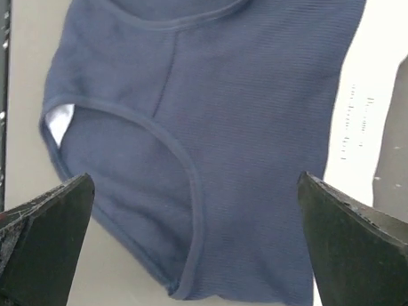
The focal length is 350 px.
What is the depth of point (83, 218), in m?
0.139
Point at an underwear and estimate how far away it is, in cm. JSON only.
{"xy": [230, 90], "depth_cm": 25.1}
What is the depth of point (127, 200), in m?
0.253
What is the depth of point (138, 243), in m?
0.252
